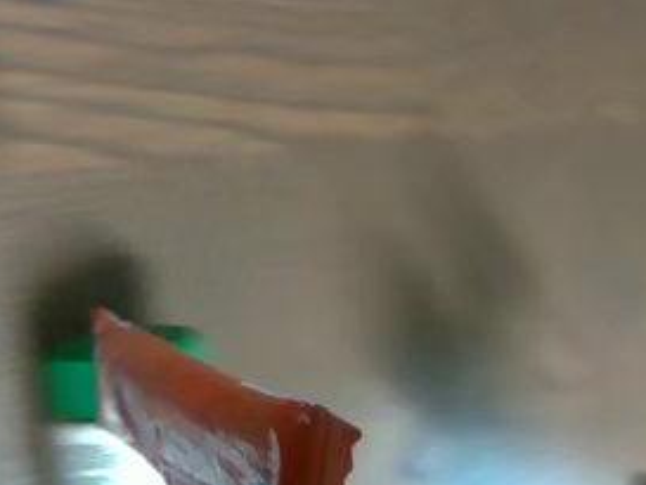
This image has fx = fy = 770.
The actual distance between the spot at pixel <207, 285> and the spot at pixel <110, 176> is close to 0.076 m.
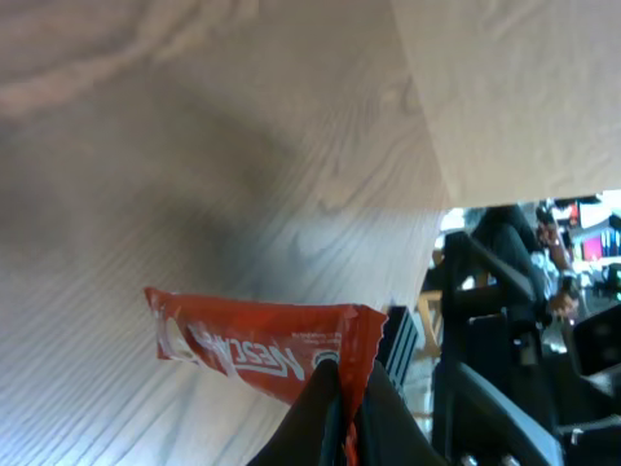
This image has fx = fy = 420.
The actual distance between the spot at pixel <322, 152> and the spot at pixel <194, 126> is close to 0.173 m.
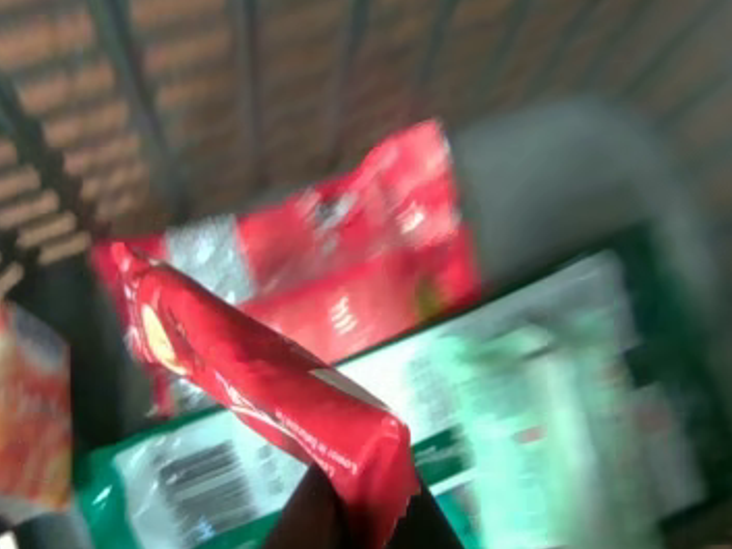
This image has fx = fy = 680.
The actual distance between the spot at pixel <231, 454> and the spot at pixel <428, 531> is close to 0.220 m.
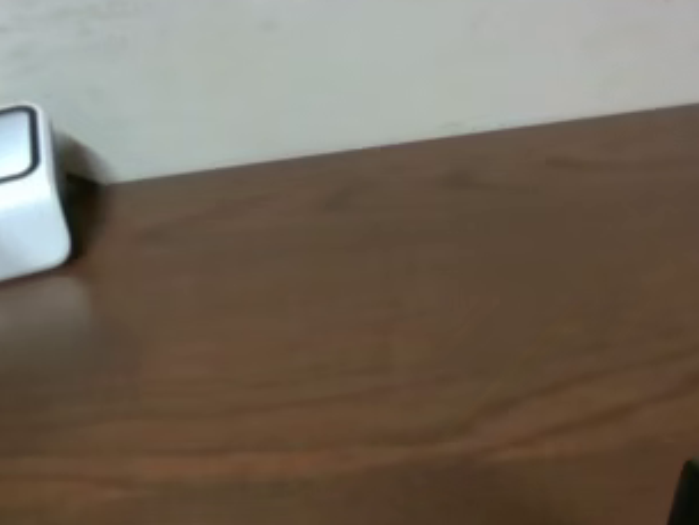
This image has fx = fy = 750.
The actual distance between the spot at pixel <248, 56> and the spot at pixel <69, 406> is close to 0.311 m.
